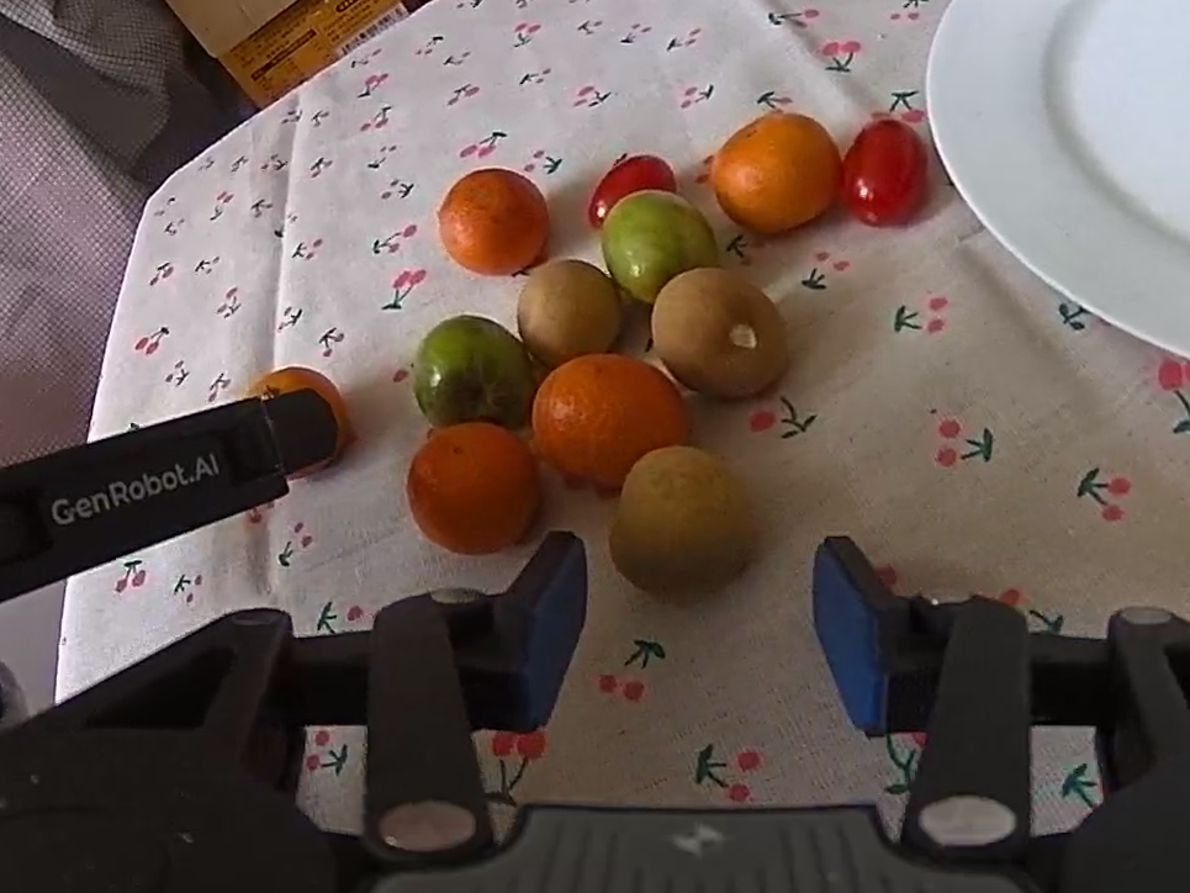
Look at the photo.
Q: Hey, how wide's the brown kiwi at column 718, row 331?
a: 29 mm
b: 15 mm
c: 56 mm
d: 108 mm
A: a
Q: What's the camera's distance to the brown kiwi at column 718, row 331?
a: 194 mm
b: 106 mm
A: a
